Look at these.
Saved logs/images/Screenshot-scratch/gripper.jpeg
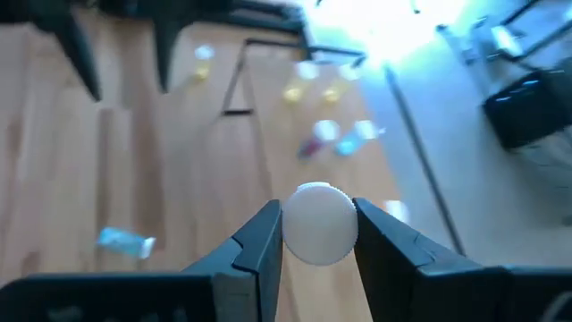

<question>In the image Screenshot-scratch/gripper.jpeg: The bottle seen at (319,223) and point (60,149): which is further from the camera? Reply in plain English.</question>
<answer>Point (60,149), by depth.</answer>
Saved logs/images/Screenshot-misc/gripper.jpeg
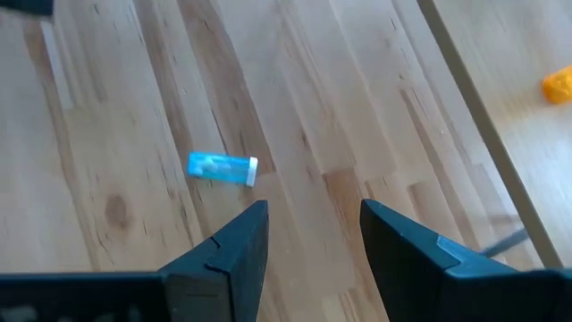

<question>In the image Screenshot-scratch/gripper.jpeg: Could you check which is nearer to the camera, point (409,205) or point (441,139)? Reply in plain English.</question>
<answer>I'd say point (409,205).</answer>
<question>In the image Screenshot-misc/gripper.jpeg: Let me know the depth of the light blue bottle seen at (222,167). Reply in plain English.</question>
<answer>Estimated at 0.273 m.</answer>
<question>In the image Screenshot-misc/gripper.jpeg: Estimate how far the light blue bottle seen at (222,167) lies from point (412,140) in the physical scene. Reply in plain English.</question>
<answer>Just about 0.220 m.</answer>
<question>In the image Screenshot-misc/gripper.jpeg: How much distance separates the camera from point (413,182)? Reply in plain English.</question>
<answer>0.328 m from the camera.</answer>
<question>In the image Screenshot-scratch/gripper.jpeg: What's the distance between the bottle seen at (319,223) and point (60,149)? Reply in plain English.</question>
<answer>Just about 0.460 m.</answer>
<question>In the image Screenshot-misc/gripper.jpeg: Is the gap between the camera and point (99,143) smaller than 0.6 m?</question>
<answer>yes</answer>
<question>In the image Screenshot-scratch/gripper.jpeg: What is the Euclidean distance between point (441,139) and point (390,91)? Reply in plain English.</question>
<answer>Somewhere around 0.495 m.</answer>
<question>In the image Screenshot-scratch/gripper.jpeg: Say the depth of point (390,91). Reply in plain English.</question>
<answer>The depth is 2.054 m.</answer>
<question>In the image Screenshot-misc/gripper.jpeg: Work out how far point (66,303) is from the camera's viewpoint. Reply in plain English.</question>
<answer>The camera is 0.035 m from point (66,303).</answer>
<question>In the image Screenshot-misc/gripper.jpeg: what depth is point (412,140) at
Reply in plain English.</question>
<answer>Around 0.339 m.</answer>
